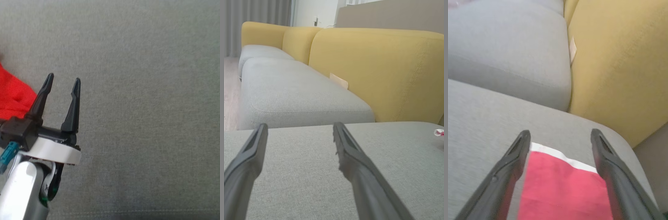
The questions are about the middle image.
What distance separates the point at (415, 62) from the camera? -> I'd estimate 717 mm.
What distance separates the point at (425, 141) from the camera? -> I'd estimate 494 mm.
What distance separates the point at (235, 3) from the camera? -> I'd estimate 2801 mm.
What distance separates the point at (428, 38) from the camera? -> I'd estimate 715 mm.
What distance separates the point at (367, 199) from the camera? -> I'd estimate 64 mm.
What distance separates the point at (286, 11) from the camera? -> I'd estimate 3288 mm.
